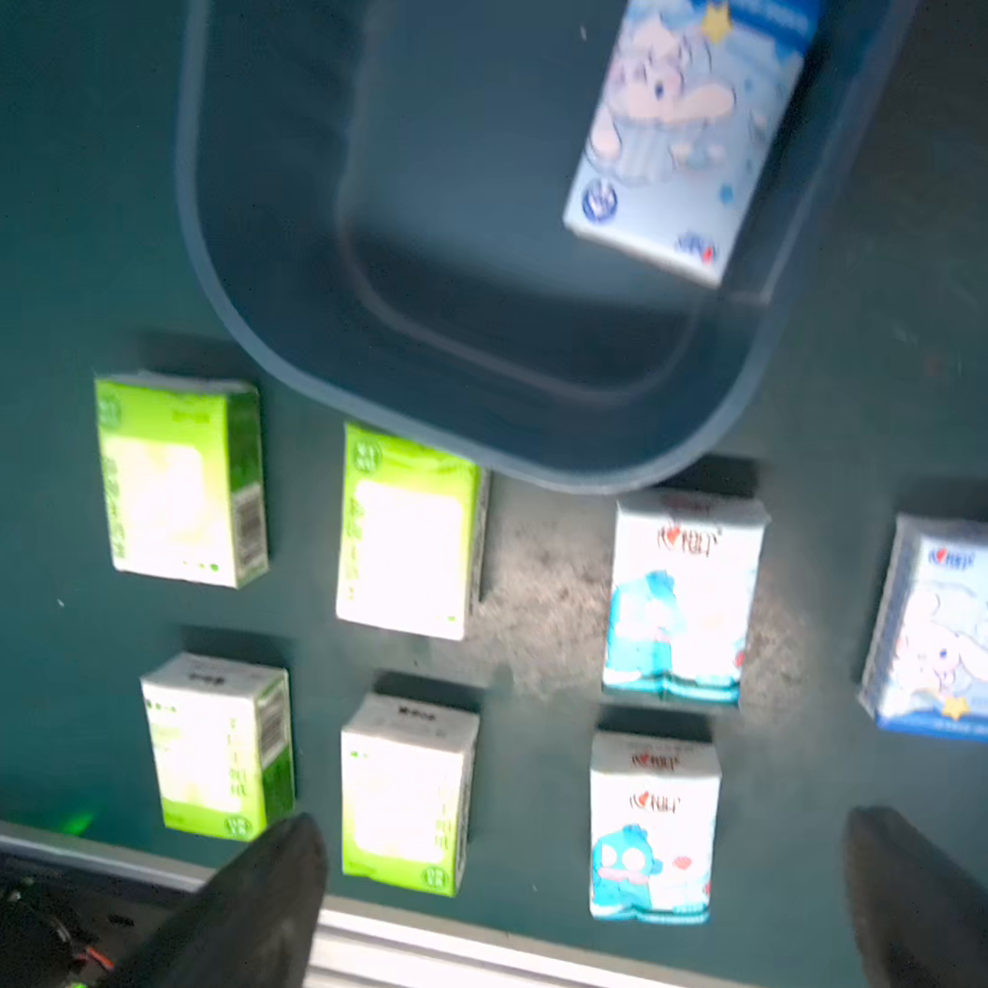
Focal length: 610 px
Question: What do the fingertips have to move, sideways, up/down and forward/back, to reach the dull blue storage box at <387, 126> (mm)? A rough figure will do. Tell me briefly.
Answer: Should be 64mm to the left, 105mm up and 175mm forward.

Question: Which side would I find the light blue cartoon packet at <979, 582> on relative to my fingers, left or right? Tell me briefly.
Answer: Right, no doubt.

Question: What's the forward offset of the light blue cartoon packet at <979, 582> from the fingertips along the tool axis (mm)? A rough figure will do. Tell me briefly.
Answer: The light blue cartoon packet at <979, 582>: 116mm.

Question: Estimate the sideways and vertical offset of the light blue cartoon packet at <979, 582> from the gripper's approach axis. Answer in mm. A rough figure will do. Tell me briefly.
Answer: Move 139mm to the right and 26mm down.

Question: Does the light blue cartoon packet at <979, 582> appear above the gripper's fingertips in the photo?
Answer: Yes.

